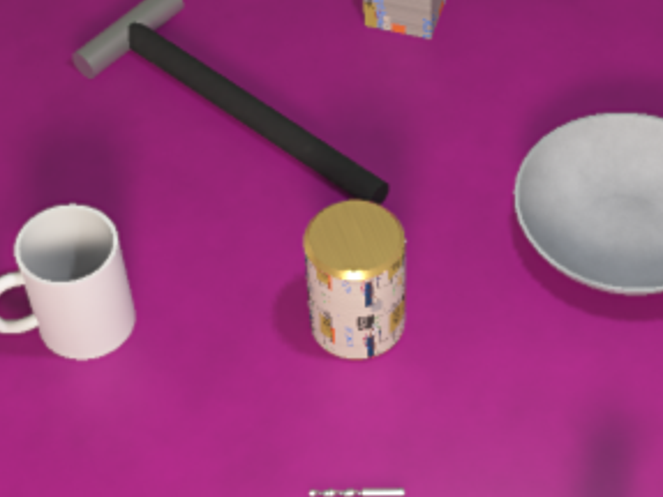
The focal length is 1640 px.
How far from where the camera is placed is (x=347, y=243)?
1.196 m

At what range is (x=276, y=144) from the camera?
138.9 cm

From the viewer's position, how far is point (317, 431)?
1228 mm

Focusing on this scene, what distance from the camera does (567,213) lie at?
1339 millimetres

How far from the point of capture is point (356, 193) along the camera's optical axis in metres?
1.345

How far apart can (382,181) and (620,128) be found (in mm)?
203

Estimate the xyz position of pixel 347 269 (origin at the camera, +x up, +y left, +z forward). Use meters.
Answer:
(-0.015, -0.012, 1.182)

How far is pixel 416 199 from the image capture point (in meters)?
1.360

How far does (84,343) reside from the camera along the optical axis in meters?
1.259

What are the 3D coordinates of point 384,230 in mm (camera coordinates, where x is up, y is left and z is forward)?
(14, -39, 1202)

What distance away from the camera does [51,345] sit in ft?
4.184

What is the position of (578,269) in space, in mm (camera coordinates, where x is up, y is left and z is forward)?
(-16, -196, 1297)

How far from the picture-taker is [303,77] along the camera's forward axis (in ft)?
4.754
